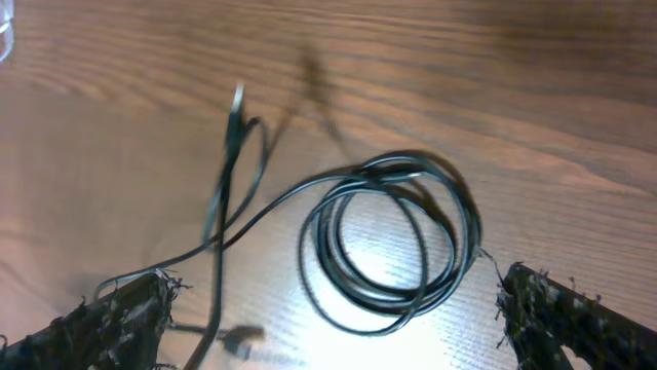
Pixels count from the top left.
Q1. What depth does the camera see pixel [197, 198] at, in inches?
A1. 12.1 inches

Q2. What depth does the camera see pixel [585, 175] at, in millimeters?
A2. 198 millimeters

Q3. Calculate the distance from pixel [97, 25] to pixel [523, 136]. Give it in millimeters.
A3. 411 millimeters

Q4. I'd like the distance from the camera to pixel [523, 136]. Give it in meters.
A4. 0.209 meters

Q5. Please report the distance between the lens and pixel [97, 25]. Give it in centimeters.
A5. 34.5 centimeters

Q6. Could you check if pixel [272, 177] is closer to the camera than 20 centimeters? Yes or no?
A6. no

